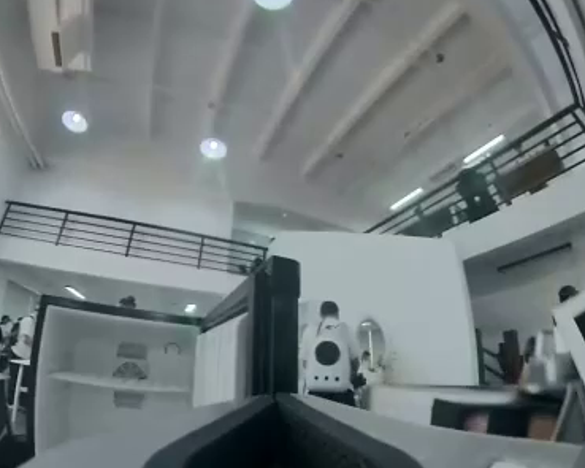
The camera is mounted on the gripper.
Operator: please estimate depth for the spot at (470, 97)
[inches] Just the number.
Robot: 169.1
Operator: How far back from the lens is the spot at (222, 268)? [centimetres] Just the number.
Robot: 500.4
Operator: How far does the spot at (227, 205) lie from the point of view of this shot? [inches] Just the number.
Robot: 225.4
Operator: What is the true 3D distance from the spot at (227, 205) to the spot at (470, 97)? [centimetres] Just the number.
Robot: 597.4
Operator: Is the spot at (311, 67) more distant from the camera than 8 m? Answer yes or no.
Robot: no
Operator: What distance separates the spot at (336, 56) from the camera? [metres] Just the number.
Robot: 4.157
